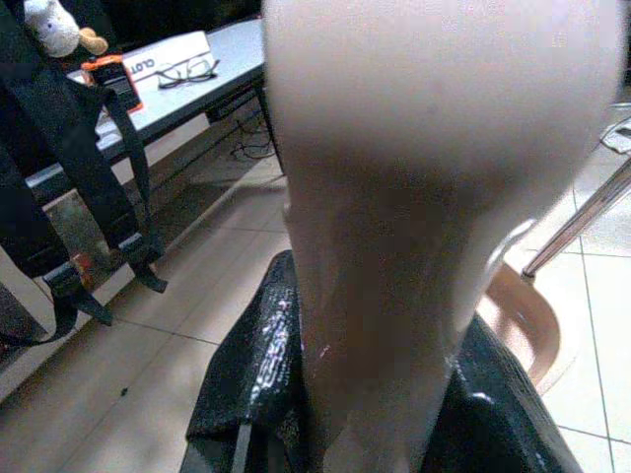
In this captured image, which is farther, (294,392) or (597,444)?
(597,444)

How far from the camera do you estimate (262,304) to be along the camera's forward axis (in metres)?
0.067

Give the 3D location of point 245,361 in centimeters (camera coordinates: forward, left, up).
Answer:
(5.9, 1.0, -1.8)

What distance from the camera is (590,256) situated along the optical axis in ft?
3.311

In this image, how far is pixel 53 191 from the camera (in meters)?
0.461

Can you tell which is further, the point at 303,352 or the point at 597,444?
the point at 597,444

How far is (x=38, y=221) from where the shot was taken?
1.248 ft

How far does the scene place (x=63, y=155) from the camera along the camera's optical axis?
0.393 metres

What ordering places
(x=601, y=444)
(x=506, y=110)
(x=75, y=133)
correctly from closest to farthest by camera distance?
1. (x=506, y=110)
2. (x=75, y=133)
3. (x=601, y=444)

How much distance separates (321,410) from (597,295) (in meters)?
1.085

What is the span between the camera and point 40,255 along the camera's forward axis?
387 millimetres

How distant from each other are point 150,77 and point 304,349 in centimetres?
99.4

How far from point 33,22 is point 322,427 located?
595 mm

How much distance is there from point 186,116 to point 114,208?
0.238m

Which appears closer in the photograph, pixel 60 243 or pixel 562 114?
pixel 562 114

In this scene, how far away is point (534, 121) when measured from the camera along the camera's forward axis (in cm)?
5.2

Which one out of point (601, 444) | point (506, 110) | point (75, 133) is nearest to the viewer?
point (506, 110)

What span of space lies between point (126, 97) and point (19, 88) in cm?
29.3

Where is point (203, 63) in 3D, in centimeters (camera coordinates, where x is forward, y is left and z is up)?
(89.4, 25.2, 39.1)

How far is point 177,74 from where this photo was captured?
92.1 cm

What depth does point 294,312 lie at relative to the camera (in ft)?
0.210

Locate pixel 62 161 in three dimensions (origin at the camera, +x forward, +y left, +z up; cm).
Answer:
(39.4, 25.1, 7.6)

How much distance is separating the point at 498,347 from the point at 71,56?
65.0 centimetres
